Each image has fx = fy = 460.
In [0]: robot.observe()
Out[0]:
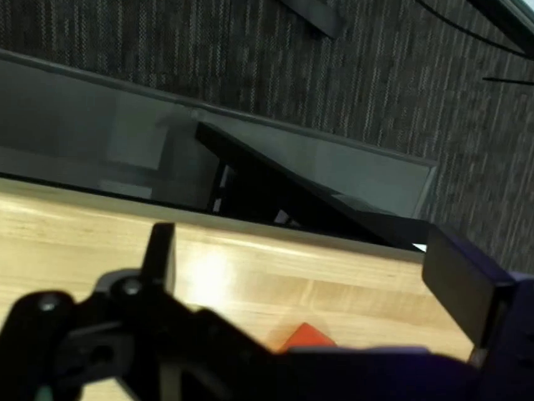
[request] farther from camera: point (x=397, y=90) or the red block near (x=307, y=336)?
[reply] Point (x=397, y=90)
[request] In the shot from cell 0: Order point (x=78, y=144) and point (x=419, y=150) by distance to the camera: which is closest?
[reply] Point (x=78, y=144)
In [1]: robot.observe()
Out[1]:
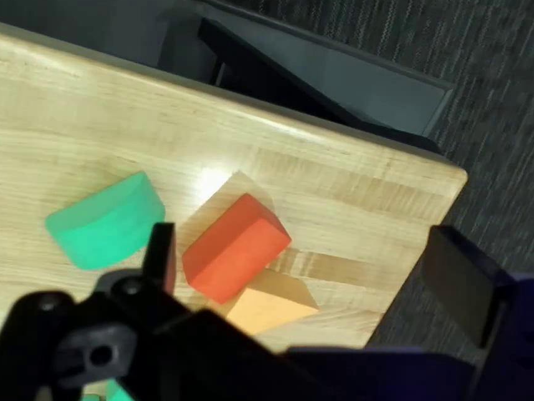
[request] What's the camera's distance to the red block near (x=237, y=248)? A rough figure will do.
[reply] 33 cm
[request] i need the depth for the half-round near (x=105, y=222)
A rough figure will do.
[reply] 29 cm
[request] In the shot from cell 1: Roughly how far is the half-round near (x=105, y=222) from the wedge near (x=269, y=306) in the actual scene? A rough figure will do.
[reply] 15 cm
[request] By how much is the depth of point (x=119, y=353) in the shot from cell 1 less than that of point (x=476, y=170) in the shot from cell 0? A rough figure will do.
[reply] 159 cm
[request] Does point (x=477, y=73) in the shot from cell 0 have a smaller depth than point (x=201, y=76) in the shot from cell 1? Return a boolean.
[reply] False
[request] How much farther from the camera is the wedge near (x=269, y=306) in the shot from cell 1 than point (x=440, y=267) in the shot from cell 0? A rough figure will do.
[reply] 21 cm
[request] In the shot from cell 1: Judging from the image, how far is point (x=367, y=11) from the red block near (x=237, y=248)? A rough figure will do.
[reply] 119 cm
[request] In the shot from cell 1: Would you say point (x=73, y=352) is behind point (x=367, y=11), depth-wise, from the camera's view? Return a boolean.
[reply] False
